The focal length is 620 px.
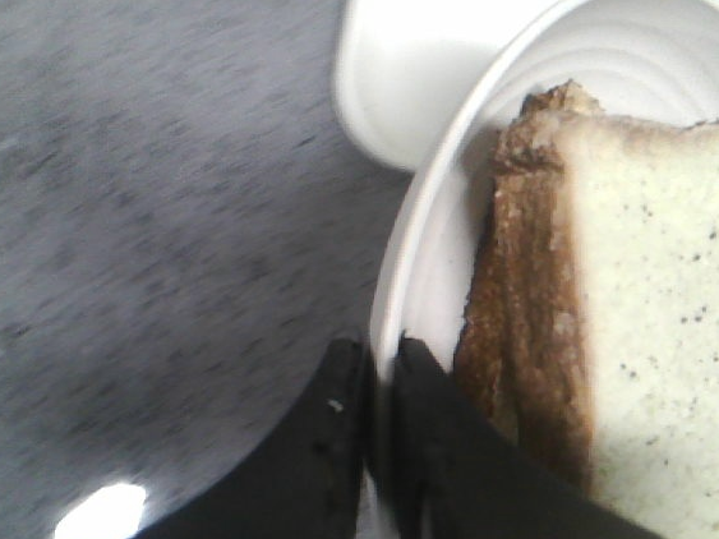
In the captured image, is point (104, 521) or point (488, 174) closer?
point (488, 174)

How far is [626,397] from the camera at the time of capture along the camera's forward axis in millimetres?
135

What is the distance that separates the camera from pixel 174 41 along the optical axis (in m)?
0.226

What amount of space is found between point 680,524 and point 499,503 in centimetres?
9.5

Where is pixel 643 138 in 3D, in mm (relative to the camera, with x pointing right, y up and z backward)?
(61, 28, -133)

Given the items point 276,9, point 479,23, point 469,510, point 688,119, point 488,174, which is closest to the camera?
point 469,510

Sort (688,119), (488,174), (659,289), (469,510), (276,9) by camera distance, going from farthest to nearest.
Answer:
(276,9) → (688,119) → (488,174) → (659,289) → (469,510)

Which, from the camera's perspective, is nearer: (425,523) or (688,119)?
(425,523)

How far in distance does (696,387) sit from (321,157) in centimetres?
15.5

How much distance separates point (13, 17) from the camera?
0.672 ft

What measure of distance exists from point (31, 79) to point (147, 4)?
49 mm

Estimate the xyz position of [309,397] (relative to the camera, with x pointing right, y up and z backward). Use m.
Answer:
(-0.008, -0.020, -0.099)

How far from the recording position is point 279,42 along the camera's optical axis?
0.242 metres

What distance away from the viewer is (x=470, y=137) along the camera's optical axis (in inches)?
5.99

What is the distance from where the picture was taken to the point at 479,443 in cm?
8.5

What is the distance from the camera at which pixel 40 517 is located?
196 mm

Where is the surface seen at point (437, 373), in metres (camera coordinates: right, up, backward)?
(0.013, -0.018, -0.107)

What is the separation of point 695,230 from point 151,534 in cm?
12.7

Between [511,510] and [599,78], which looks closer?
[511,510]

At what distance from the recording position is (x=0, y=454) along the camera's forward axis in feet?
0.634

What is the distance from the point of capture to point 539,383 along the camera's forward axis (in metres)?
0.136

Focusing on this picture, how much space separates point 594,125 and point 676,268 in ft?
0.123

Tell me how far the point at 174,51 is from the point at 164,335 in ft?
0.332
